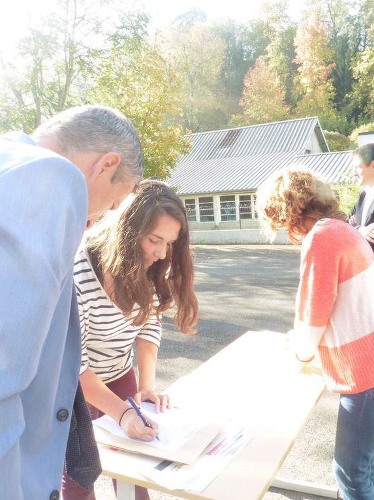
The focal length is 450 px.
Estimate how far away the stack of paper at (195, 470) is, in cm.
142.1
